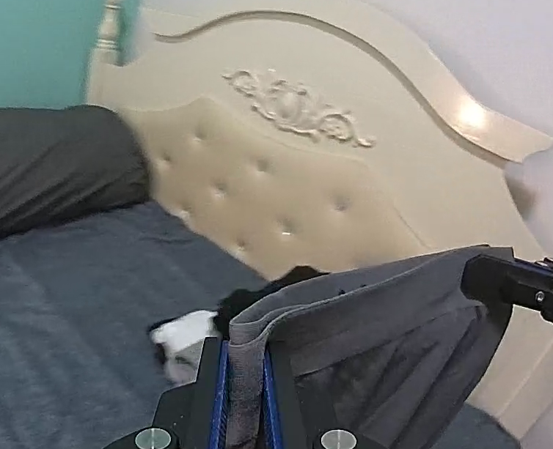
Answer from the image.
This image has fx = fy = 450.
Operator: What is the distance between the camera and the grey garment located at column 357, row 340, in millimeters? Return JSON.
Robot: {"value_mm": 160}
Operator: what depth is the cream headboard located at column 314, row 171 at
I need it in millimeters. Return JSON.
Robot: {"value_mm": 903}
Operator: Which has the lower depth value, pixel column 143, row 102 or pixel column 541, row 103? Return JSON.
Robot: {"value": "pixel column 541, row 103"}
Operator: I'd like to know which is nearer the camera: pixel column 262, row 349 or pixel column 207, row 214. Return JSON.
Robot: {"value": "pixel column 262, row 349"}
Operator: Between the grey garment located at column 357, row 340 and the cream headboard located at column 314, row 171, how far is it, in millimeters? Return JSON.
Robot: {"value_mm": 759}
